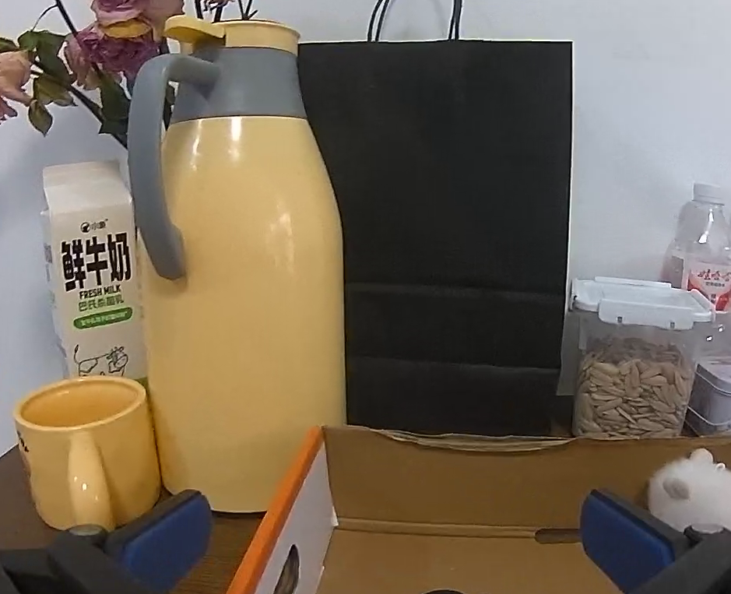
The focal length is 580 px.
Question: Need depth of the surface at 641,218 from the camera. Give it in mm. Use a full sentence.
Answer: The depth at the surface at 641,218 is 538 mm.

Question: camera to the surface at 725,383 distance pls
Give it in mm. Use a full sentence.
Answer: The distance between the lens and the surface at 725,383 is 427 mm.

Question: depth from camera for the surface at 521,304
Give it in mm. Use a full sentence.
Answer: The picture puts the surface at 521,304 at a depth of 454 mm.

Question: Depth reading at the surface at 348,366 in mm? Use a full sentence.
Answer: The depth of the surface at 348,366 is 487 mm.

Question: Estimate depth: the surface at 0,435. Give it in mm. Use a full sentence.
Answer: The surface at 0,435 lies at roughly 698 mm from the camera.

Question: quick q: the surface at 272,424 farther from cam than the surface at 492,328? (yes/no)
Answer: no

